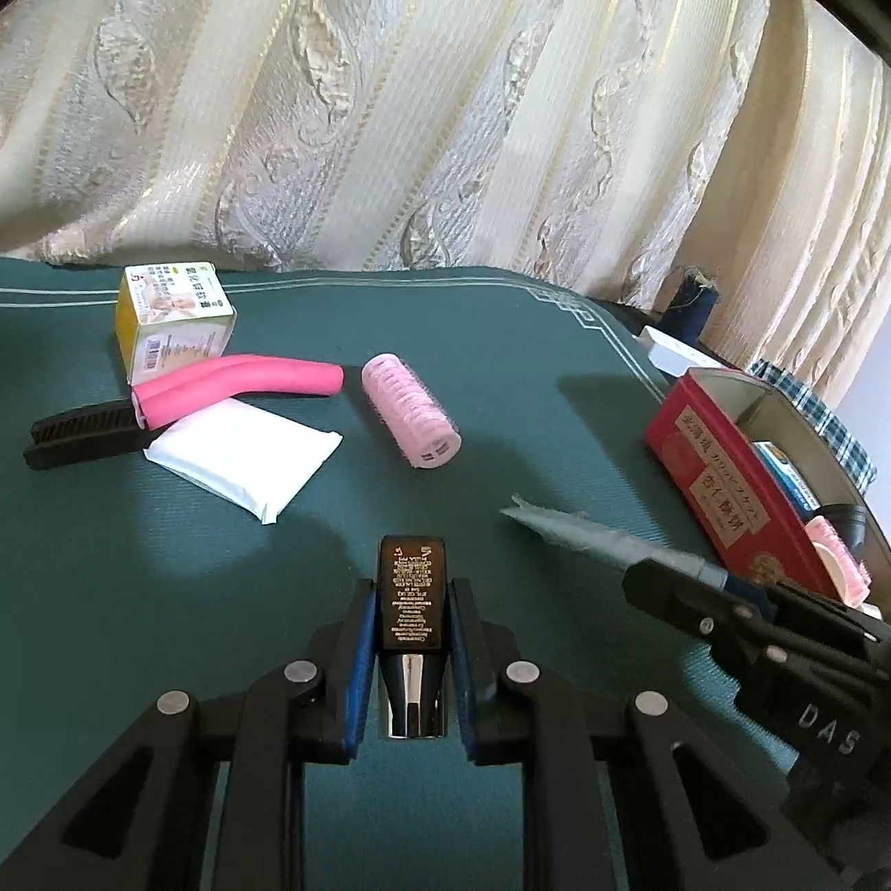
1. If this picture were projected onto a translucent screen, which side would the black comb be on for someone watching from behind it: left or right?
Right.
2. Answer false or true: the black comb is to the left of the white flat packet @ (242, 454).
True.
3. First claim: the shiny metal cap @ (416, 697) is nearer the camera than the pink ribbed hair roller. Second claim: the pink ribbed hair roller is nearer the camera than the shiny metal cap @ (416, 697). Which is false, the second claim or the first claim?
The second claim.
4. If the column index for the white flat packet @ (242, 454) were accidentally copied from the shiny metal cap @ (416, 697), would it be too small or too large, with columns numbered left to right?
Too large.
